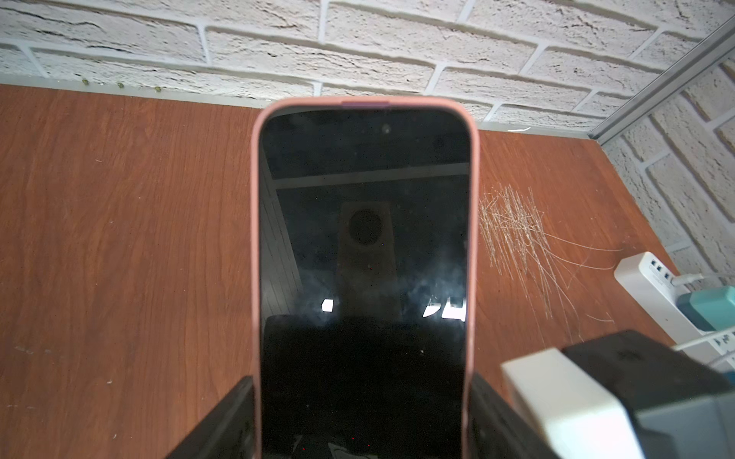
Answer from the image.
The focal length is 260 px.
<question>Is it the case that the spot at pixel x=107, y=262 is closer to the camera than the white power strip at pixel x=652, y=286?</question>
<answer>Yes</answer>
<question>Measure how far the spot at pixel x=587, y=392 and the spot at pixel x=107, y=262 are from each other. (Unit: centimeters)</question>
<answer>Around 33.3 cm</answer>
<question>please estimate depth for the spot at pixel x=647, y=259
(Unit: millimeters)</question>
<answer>Around 355 mm</answer>
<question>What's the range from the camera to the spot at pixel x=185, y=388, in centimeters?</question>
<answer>Around 20.8 cm</answer>
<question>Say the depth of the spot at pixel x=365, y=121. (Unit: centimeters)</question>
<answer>Around 8.3 cm</answer>
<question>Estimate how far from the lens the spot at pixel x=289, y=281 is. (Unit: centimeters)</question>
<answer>Around 8.8 cm</answer>
